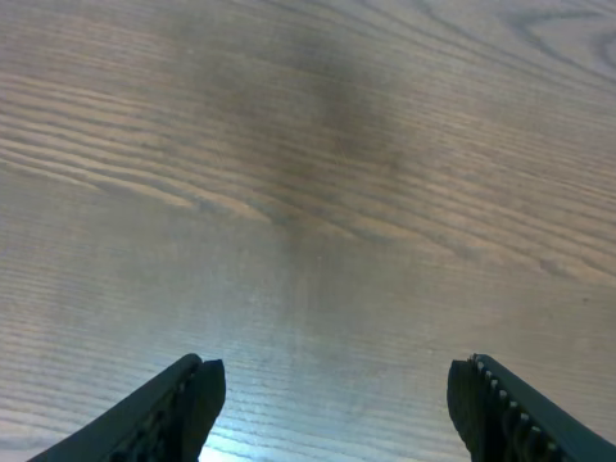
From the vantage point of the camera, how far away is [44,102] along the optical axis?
0.349 meters

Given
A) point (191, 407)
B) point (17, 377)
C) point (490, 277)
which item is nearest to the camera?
point (191, 407)

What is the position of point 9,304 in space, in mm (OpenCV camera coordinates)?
(-218, 54, 319)

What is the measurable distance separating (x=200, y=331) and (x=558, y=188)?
0.343 m

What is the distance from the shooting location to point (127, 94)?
35.6 centimetres

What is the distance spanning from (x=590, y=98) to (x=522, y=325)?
0.241 meters

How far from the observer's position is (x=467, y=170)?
0.370 metres

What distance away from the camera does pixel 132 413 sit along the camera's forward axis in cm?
6.7

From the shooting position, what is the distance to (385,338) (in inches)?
13.26

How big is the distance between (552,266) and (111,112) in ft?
1.322

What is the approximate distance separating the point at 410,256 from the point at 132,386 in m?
0.238

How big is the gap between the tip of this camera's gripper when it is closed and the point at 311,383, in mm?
246

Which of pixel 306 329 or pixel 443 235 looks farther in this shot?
pixel 443 235

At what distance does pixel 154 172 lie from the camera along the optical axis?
34.6 cm

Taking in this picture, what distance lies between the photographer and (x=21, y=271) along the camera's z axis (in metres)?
0.324

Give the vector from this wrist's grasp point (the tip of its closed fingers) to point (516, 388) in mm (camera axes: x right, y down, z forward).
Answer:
(32, -5, -23)

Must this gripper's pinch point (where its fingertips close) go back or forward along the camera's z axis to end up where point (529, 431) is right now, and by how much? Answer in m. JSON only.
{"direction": "back", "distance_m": 0.032}

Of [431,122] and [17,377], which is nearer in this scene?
[17,377]

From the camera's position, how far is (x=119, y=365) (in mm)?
318

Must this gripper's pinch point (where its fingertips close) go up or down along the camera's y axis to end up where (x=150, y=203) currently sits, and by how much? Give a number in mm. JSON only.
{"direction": "up", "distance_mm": 56}

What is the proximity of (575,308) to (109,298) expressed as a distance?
39.1 cm

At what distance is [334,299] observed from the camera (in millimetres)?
339

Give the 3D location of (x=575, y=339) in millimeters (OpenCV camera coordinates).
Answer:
(237, 96, 350)

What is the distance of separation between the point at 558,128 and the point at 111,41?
41.5cm

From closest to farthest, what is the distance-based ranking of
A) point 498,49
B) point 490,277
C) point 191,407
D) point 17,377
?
point 191,407, point 17,377, point 490,277, point 498,49

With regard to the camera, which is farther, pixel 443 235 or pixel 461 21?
pixel 461 21

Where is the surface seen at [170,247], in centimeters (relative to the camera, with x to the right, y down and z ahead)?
(-10.8, 1.3, 33.6)
